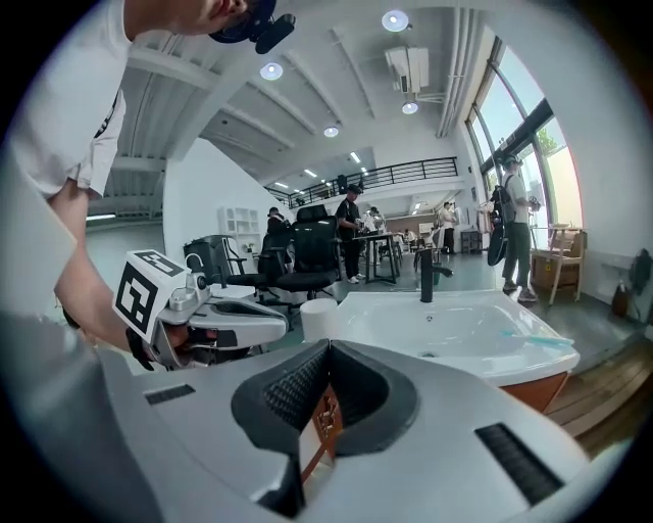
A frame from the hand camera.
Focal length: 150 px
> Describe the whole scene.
A wide-angle view shows a bright, high-ceilinged indoor space with a white sink in front and a gripper at the bottom edge. A person on the left holds a device with a black-and-white marker on it. Behind them are black office chairs, tables, several people and a large window on the right.
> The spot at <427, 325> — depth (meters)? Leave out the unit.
0.43
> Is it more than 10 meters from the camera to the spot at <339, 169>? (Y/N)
N
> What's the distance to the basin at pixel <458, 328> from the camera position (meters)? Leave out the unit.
0.38
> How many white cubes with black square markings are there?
One
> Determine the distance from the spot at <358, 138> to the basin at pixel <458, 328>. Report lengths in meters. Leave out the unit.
8.08
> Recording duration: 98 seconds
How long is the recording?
98 seconds
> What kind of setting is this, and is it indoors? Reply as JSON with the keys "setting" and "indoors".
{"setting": "large open workspace with a high ceiling", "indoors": true}
